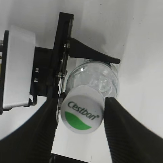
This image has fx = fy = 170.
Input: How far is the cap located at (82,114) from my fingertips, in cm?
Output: Distance is 0.9 centimeters.
